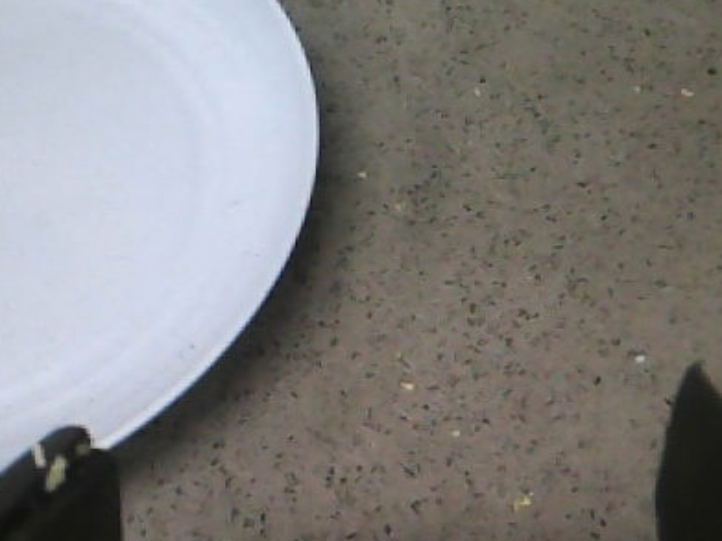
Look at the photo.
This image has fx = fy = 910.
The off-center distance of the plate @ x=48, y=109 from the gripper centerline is 4.3 in left.
